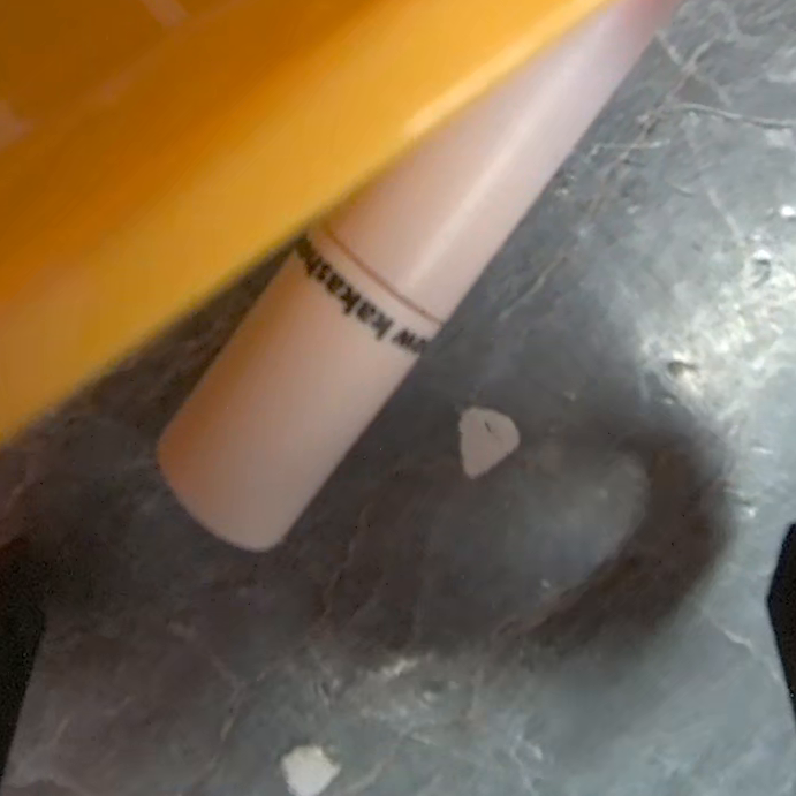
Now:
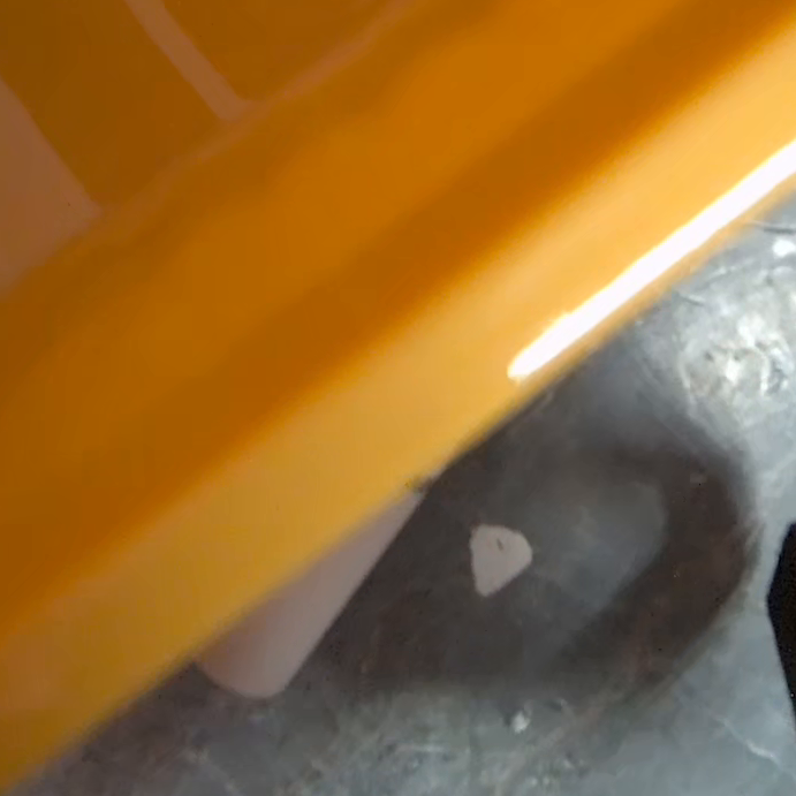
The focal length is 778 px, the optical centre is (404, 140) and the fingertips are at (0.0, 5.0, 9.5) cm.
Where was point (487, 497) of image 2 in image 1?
[475, 379]
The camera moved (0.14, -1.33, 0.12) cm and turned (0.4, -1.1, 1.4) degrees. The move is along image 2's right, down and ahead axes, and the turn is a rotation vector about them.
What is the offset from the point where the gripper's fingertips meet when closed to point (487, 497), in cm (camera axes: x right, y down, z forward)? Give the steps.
In image 1: (475, 379)
Lens distortion: small
Corrected for the turn = (475, 379) rotated by (-0.4, 1.1, -1.4) degrees = (496, 383)
Disparity in y = 383 - 497 = -114 px
Pixels from centre = 383 - 140 = 243 px
Depth = (focal length × move down - pixels from centre × move ahead) / disparity = (778 × (-1.33) - 243 × 0.12) / (-114) = (-1034.74 - 29.16) / (-114) = -1063.9 / (-114) = 9.3 cm
Right of the camera ≈ 1.0 cm
Down from the camera ≈ 4.0 cm
From the fingertips = (right, down, depth) - fingertips = (1.0, 4.0, 9.3) - (0.0, 5.0, 9.5) = (1.0, -1.0, -0.2) cm
Would closing now pinch that exact spot? maybe
